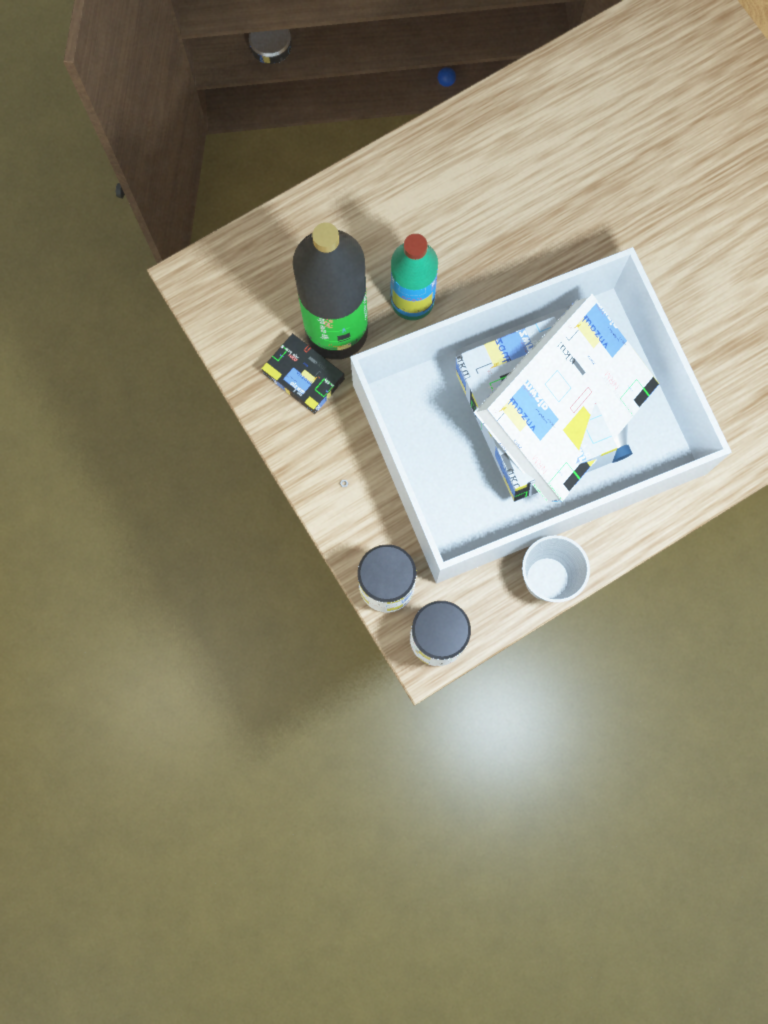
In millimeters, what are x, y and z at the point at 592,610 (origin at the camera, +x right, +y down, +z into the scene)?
(419, 198, 2408)

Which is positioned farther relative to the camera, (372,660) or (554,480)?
(372,660)

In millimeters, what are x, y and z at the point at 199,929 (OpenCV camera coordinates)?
(-352, 797, 2286)

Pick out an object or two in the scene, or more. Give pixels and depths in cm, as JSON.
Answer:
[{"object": "bottle", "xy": [332, 291], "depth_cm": 143.7}, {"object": "can", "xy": [440, 633], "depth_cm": 148.2}]

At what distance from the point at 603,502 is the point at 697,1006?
1246 millimetres

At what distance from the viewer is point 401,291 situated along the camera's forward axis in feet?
5.22

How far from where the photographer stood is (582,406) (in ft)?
5.02

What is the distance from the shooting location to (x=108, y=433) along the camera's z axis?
2.48m

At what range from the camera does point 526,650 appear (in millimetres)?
2392

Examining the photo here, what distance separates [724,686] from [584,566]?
98.3 centimetres

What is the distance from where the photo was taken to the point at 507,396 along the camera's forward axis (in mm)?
1479

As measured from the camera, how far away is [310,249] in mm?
1406

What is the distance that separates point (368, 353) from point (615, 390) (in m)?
0.33

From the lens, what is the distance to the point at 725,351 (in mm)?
1671

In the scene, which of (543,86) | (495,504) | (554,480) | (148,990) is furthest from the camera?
(148,990)

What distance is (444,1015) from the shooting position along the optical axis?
2254 mm

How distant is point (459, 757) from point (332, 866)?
322 millimetres

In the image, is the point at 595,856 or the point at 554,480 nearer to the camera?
the point at 554,480
